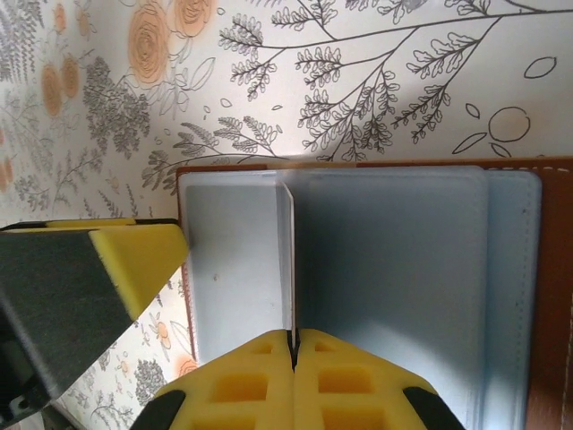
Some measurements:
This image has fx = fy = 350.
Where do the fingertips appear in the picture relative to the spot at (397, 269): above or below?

below

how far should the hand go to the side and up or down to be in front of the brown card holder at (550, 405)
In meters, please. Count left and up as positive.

[-0.063, -0.007]

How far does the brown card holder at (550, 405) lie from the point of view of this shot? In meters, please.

0.085

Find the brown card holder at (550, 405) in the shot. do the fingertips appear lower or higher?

higher

